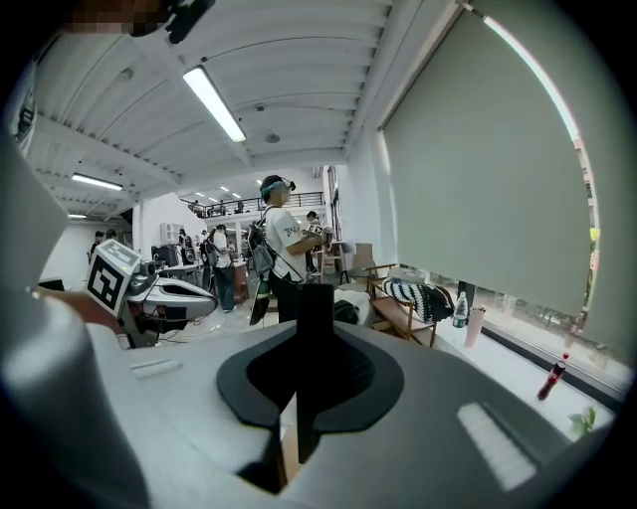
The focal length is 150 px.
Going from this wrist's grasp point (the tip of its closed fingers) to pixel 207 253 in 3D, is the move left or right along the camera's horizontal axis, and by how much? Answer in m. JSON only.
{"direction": "left", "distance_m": 1.715}

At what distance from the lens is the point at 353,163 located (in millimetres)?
2464

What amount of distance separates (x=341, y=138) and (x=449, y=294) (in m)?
2.849

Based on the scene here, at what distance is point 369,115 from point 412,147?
88.0cm

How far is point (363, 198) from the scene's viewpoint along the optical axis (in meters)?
2.231

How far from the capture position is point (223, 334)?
5.371ft

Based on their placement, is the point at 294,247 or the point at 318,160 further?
the point at 318,160

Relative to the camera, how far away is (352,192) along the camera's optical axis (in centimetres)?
273.3

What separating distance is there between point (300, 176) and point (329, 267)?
3372 mm

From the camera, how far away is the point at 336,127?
2055 millimetres

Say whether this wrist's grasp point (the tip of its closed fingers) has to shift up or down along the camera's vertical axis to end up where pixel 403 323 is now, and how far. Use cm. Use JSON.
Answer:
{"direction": "down", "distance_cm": 51.8}

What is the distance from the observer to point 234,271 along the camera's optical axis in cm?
260.8

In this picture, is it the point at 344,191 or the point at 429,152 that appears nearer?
the point at 429,152

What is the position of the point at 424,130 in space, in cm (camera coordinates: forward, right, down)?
(95.1, 93.0, -104.2)

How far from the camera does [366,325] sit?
1.298 metres

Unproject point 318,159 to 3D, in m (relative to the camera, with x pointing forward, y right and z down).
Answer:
(2.726, 0.012, -1.777)

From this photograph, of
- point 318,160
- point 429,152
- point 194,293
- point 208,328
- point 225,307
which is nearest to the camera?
point 194,293

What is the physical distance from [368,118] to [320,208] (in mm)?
3599

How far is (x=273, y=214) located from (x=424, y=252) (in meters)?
1.393

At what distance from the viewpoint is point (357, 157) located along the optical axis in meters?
2.226

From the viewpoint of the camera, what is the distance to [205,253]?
82.50 inches

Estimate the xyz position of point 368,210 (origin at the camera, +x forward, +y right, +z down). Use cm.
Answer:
(209.0, 73.0, -56.7)

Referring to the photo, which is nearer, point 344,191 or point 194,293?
point 194,293

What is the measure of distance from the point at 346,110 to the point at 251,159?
199.1 cm

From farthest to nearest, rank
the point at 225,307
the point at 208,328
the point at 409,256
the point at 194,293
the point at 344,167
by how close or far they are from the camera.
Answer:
the point at 344,167 → the point at 225,307 → the point at 208,328 → the point at 409,256 → the point at 194,293

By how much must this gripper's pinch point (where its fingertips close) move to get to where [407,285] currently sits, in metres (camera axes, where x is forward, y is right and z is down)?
(0.803, 0.604, 0.193)

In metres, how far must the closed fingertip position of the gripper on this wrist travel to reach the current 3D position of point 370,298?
1.623
